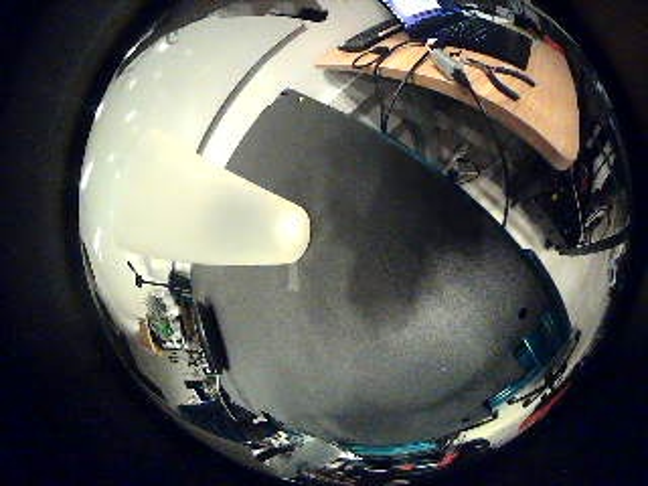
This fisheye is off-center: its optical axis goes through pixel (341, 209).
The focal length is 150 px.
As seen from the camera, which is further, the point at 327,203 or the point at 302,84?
the point at 302,84

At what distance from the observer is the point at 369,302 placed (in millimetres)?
117

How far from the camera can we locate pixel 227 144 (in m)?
0.477

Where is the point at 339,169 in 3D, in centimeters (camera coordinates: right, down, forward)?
(-1.6, -4.9, 17.6)

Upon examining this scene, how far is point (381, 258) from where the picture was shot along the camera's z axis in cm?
12.4

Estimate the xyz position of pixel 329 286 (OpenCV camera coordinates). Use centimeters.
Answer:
(-2.3, 7.3, 13.9)

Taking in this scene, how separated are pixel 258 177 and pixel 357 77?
2.013ft

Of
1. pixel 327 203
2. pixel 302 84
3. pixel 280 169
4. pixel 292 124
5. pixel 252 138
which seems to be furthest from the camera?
pixel 302 84

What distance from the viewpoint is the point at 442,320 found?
86 millimetres

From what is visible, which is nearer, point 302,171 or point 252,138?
point 302,171

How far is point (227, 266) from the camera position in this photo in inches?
10.63

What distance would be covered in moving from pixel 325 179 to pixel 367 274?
0.387 feet

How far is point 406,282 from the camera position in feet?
0.357

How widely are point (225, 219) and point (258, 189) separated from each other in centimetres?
4.3

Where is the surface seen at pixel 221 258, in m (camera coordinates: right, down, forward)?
(-0.098, 0.035, 0.089)

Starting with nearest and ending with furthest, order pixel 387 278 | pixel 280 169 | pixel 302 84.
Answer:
pixel 387 278
pixel 280 169
pixel 302 84

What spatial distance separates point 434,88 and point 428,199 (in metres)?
0.198

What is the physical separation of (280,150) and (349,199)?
0.205 meters

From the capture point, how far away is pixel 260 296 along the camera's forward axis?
18.7 centimetres

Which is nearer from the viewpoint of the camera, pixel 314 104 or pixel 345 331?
pixel 345 331

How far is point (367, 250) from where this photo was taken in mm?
132

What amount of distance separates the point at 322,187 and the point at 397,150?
0.094 metres

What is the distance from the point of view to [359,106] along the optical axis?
0.681 meters
